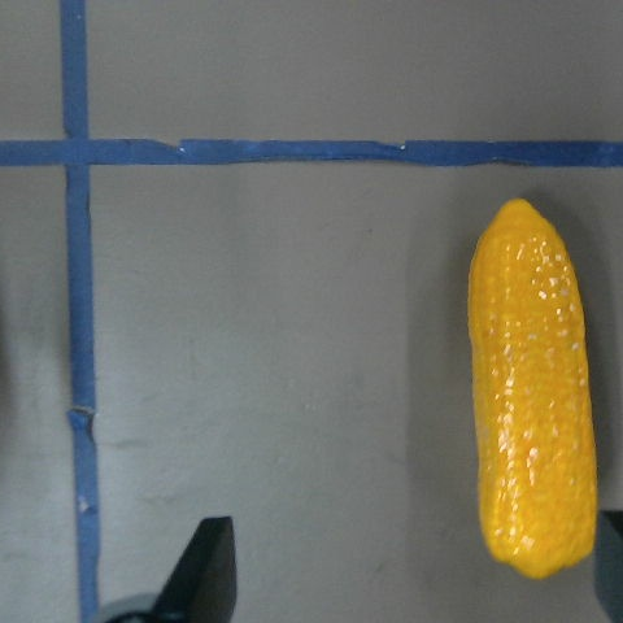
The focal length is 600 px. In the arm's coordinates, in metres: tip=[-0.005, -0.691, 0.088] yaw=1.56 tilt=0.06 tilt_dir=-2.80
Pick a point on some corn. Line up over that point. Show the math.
Corn: at (535, 434)
Where the gripper would land: (400, 445)
Offset right in the image ≈ 0.045 m
Offset up in the image ≈ 0.014 m
Image right, in the arm's axes = (cos(yaw), sin(yaw)) = (cos(1.56), sin(1.56)) = (0.011, 1.000)
Image up, in the arm's axes = (-sin(yaw), cos(yaw)) = (-1.000, 0.011)
Move = offset right × image right + offset up × image up = 0.045 × (0.011, 1.000) + 0.014 × (-1.000, 0.011) = (-0.014, 0.045) m
Target = tip + move = (-0.005, -0.691) + (-0.014, 0.045) = (-0.019, -0.646) m
Length of the move = √((-0.014)² + 0.045²) = 0.047 m
Lined up already (within 0.02 m)? 0.047 ≥ 0.02, so no
